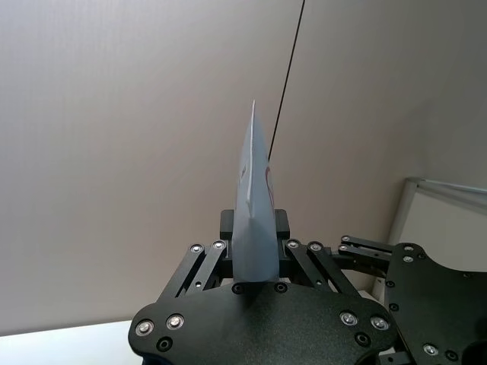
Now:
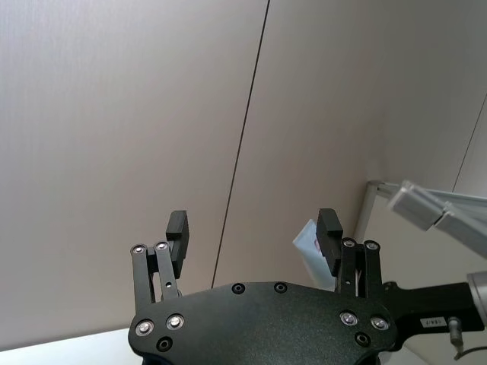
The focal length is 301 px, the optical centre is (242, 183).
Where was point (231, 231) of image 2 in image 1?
hidden
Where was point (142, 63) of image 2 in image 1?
[177, 57]
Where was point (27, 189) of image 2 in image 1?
[68, 181]
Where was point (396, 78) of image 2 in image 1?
[440, 68]
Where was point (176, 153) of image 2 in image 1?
[209, 147]
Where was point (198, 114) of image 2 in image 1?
[231, 107]
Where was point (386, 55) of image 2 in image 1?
[430, 42]
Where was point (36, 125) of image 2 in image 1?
[77, 119]
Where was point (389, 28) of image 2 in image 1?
[434, 13]
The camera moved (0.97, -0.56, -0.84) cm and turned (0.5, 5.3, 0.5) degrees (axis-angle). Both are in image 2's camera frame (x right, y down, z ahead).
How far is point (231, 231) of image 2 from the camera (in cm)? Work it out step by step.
Same point in image 1: hidden, so can't triangulate
Estimated depth ~ 66.8 cm
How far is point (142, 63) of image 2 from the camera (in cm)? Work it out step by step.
Same point in image 1: (177, 57)
Lens distortion: small
Corrected for the turn = (177, 57) rotated by (-0.5, -5.3, -0.5) degrees = (146, 58)
Parallax in y = 58 - 63 = -5 px, too small to triangulate
Estimated depth ~ 47.5 cm
